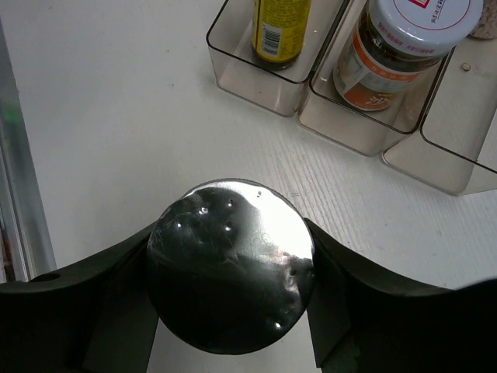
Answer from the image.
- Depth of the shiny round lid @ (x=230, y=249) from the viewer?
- 10.1 centimetres
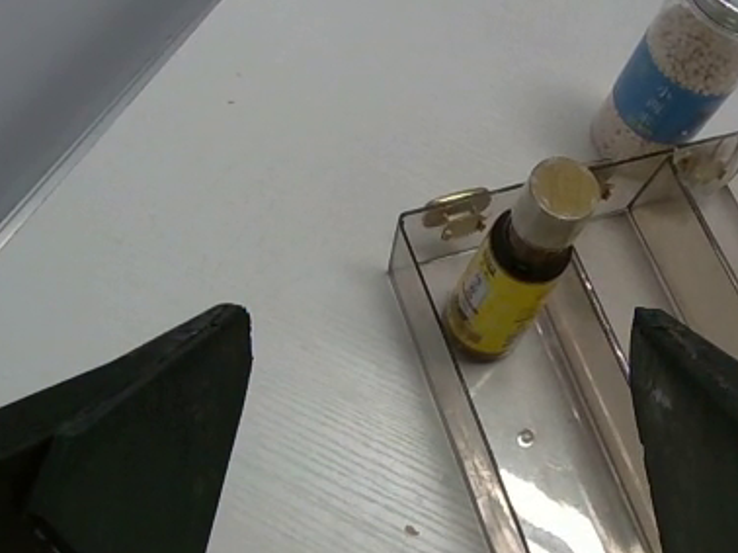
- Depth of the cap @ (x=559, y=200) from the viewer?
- 28.7 centimetres
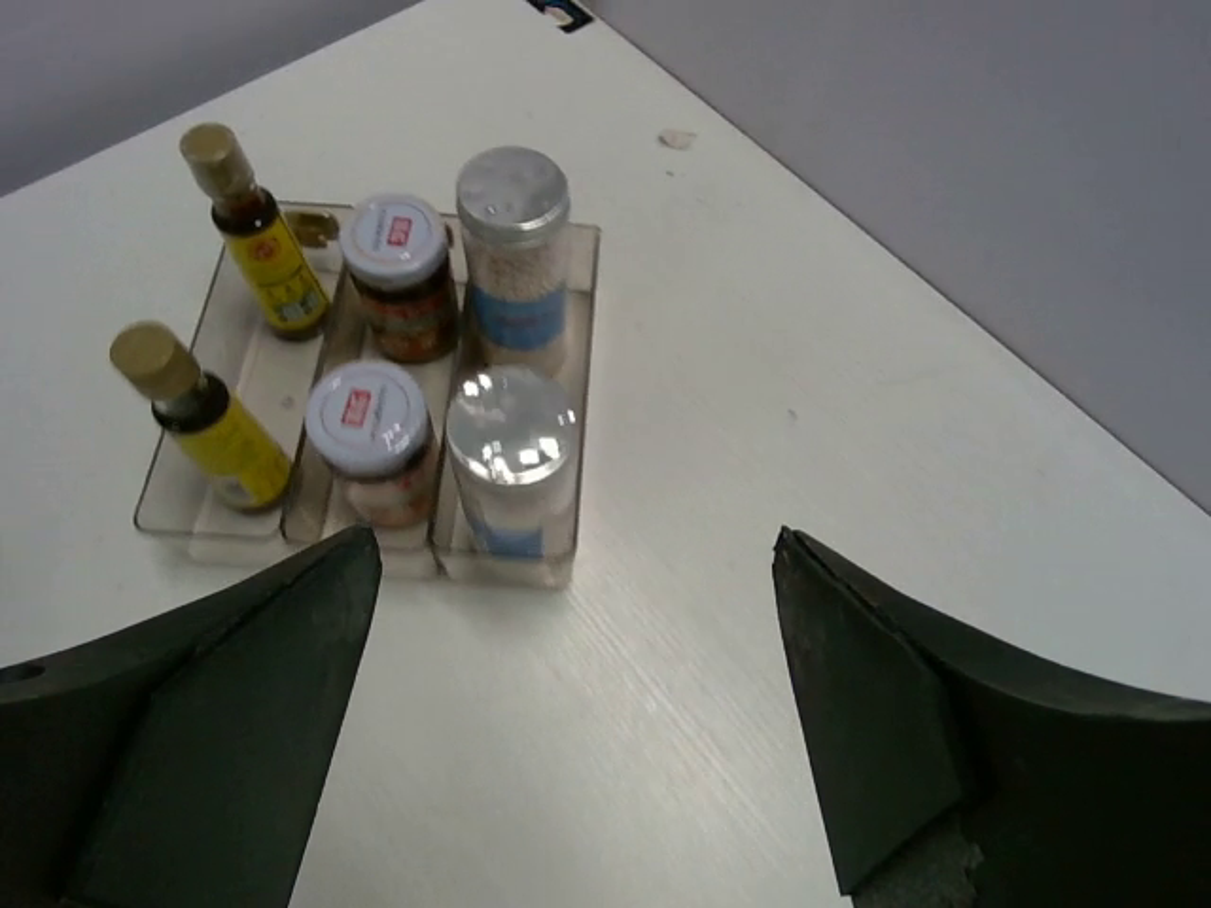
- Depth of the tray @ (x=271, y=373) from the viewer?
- 49.5 centimetres
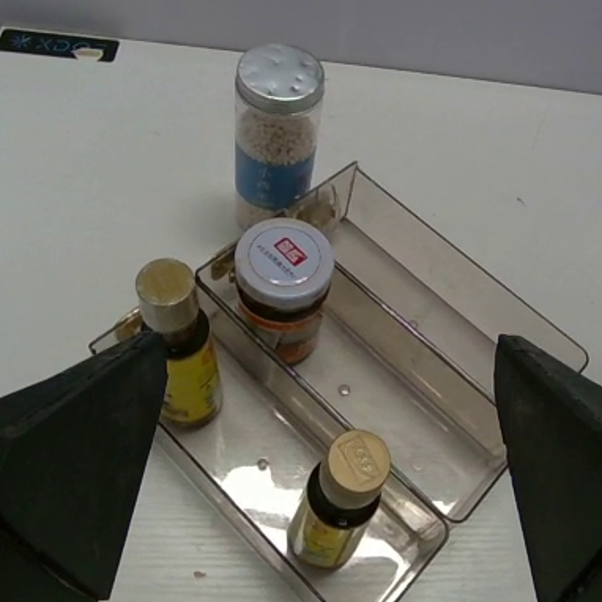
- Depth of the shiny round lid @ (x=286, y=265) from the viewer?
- 37.9 centimetres
